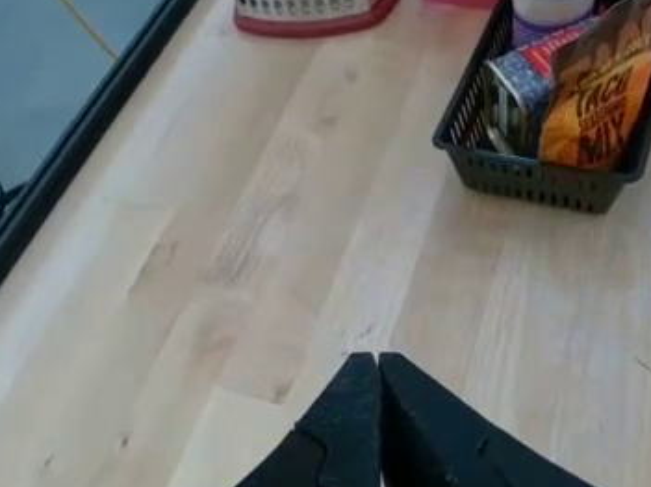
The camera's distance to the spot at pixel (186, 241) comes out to 425 mm.
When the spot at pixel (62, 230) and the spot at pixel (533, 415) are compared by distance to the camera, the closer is the spot at pixel (533, 415).
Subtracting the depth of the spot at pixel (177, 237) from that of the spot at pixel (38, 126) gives 1567 mm.
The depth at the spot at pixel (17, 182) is 1856 mm.
